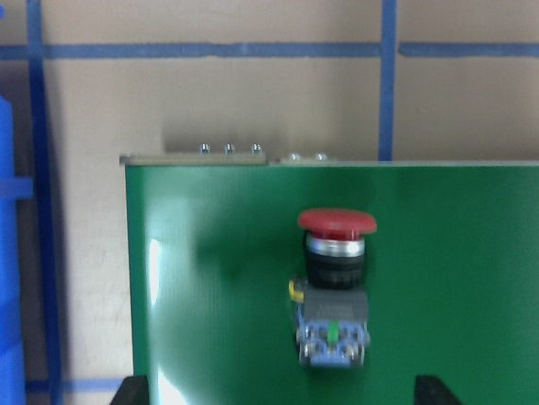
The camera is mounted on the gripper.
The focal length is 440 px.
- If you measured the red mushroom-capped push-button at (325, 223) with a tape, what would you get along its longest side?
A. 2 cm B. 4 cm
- B
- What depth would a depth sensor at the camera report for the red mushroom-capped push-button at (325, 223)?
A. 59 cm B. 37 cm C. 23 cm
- C
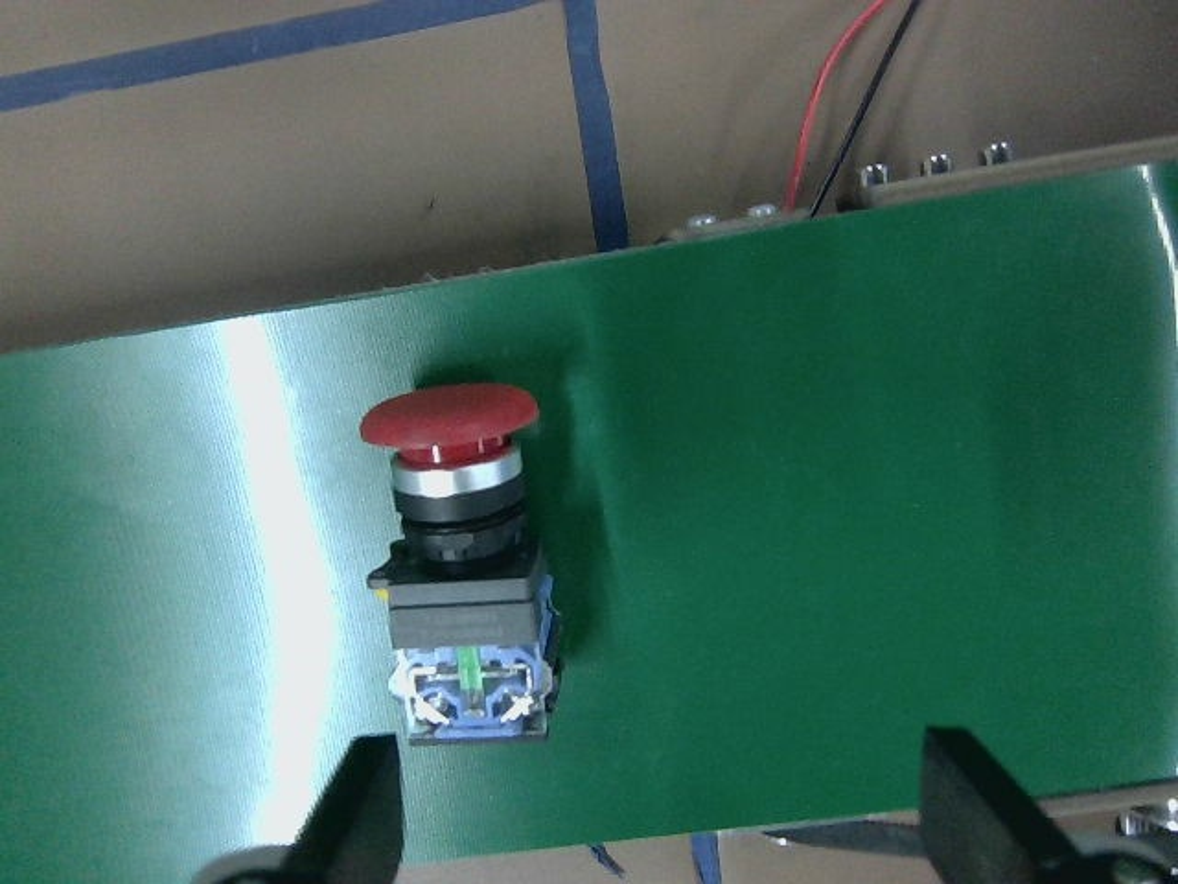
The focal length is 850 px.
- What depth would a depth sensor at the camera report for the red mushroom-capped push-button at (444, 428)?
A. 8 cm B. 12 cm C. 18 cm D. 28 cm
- C
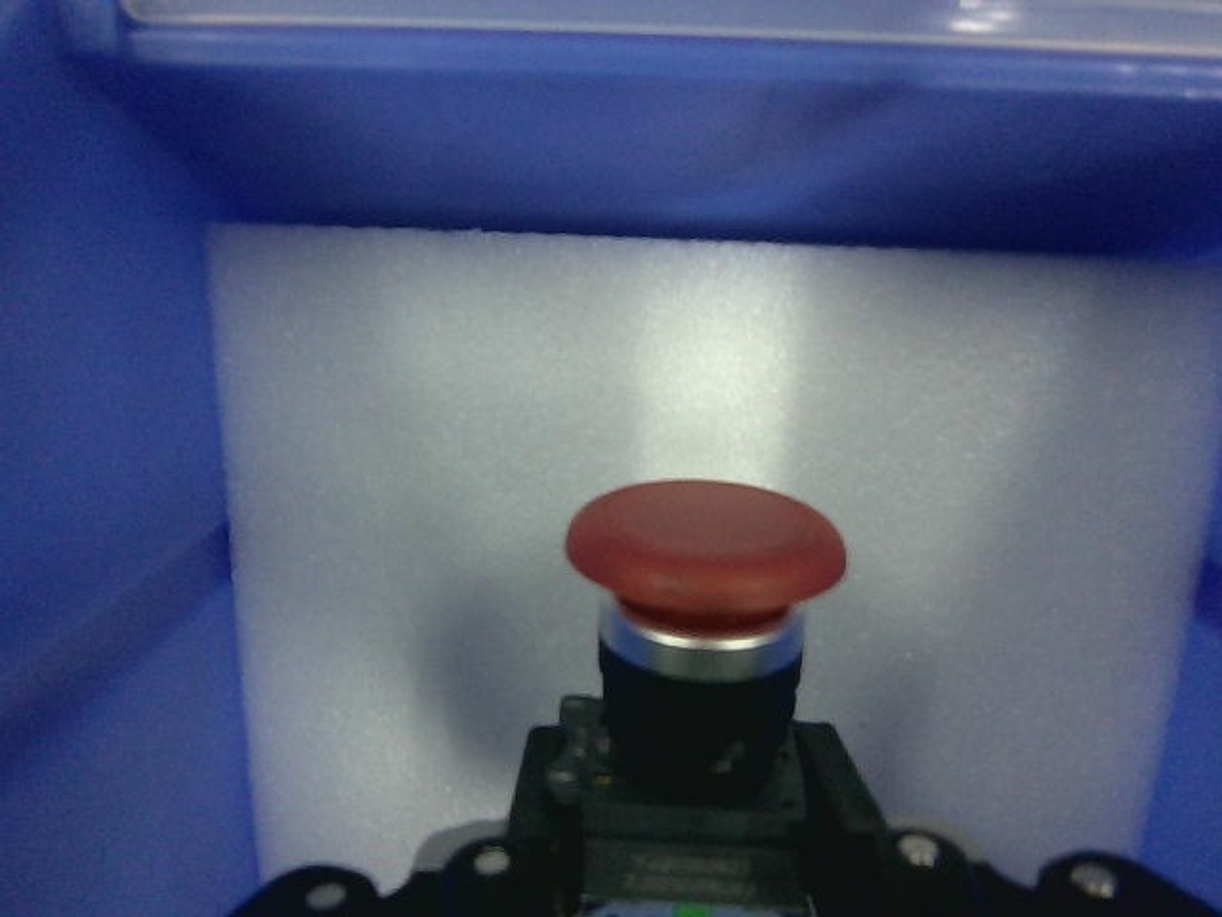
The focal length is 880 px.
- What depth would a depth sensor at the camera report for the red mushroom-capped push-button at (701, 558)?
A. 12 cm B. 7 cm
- A
